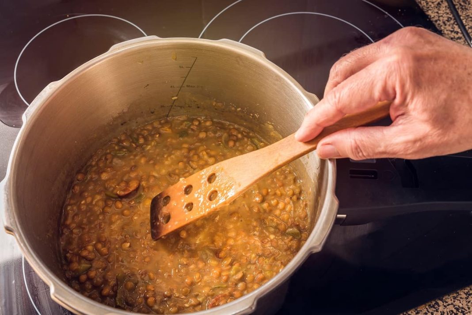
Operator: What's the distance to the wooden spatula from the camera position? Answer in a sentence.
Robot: The wooden spatula is at a depth of 45.0 cm.
